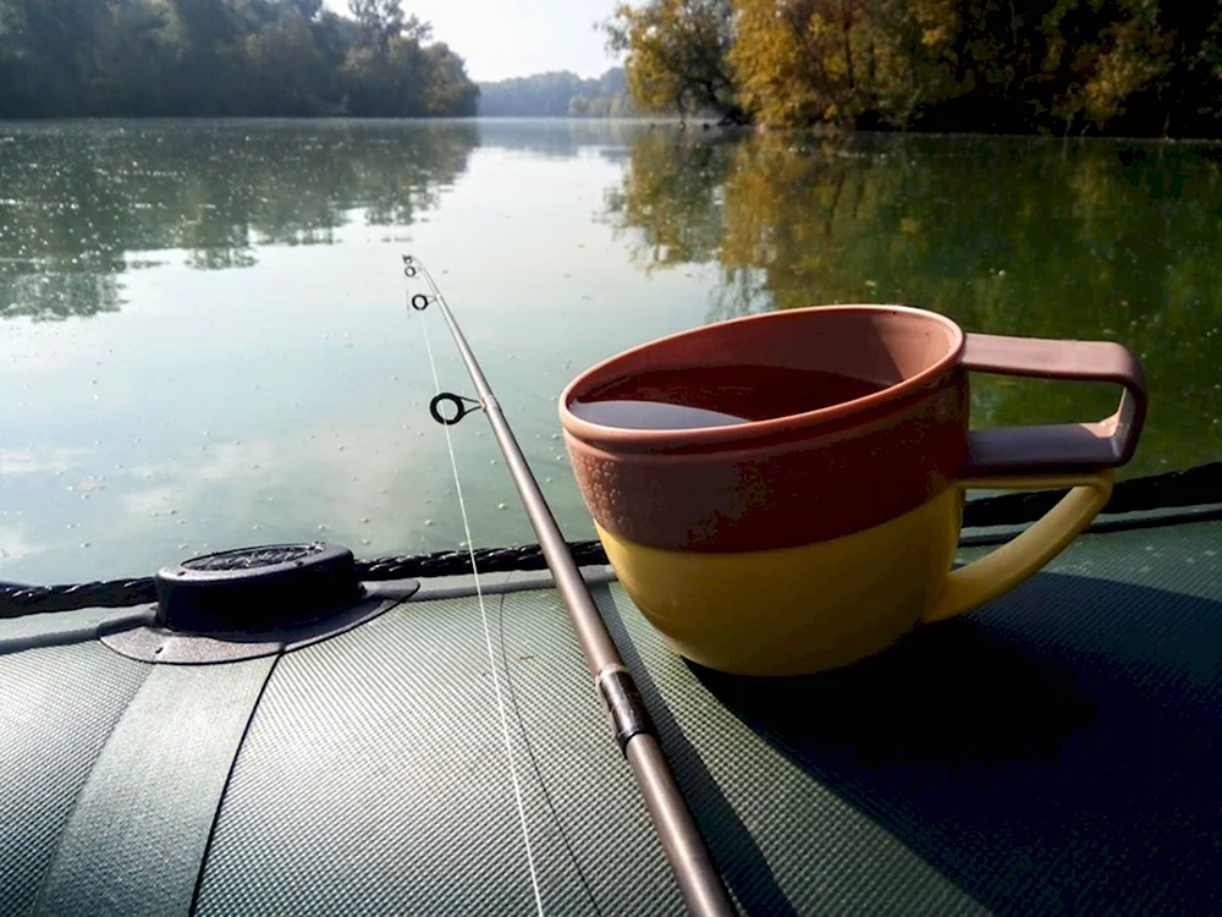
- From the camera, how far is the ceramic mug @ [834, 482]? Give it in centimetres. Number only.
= 29
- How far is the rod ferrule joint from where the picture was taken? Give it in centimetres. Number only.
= 27
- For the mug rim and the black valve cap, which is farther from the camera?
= black valve cap
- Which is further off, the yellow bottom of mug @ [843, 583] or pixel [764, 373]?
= pixel [764, 373]
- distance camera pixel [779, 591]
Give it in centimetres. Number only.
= 30
